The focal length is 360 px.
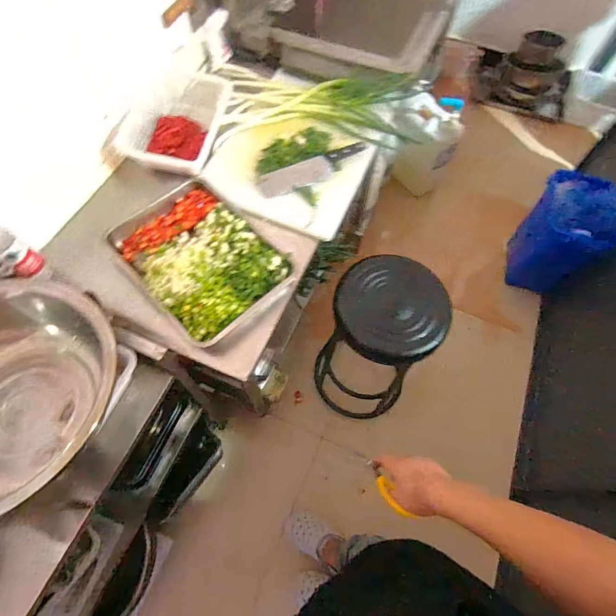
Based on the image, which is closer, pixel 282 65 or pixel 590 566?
pixel 590 566

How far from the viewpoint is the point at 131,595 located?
97.9 centimetres

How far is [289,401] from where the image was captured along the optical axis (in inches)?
58.27

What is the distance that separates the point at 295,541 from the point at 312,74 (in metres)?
1.485

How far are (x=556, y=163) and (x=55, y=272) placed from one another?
2787 mm

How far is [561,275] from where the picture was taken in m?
1.562

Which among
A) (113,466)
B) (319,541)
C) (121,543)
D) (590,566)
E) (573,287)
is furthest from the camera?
(573,287)

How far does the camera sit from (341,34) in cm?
184.1

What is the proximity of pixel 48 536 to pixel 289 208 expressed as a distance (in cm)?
84.9

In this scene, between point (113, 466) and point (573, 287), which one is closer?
point (113, 466)

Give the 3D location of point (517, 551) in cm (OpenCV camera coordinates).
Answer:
(23.7, 27.5, 41.1)

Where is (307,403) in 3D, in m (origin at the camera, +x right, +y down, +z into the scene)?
(-0.003, 0.389, 1.485)

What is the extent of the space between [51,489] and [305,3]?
169.3 centimetres

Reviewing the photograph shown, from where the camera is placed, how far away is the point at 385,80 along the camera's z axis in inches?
41.97

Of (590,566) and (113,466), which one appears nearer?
(590,566)

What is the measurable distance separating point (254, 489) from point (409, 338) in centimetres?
74.3

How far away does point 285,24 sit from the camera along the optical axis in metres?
1.357

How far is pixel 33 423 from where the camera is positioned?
2.283 ft

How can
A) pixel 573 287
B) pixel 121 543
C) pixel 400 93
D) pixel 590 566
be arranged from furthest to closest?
pixel 573 287
pixel 400 93
pixel 121 543
pixel 590 566

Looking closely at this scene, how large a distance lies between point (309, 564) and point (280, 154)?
124.1cm

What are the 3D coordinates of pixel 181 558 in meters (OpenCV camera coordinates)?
(-0.402, 0.794, 1.151)

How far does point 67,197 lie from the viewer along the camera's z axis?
90.8cm

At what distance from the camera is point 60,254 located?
2.807ft
